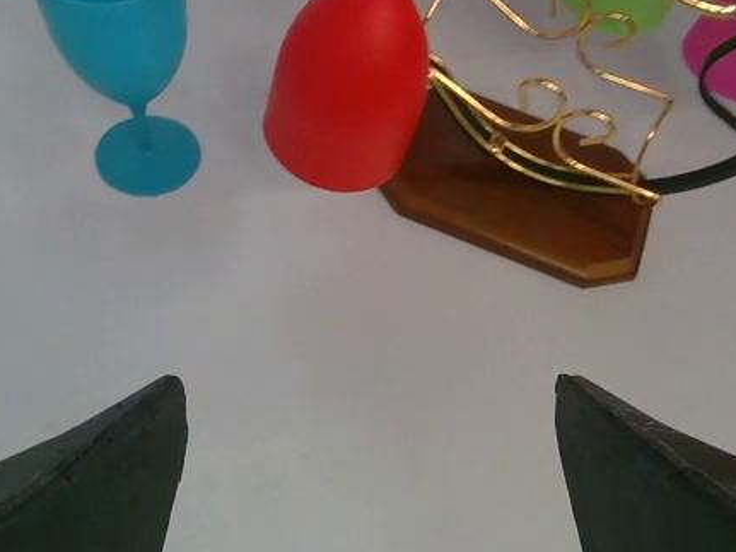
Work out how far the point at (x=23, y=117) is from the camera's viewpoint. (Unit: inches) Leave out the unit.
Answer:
19.8
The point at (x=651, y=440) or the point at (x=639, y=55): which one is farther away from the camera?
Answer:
point at (x=639, y=55)
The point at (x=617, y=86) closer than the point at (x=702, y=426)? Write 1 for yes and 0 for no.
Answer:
0
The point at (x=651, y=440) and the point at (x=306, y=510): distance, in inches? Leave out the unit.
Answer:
12.5
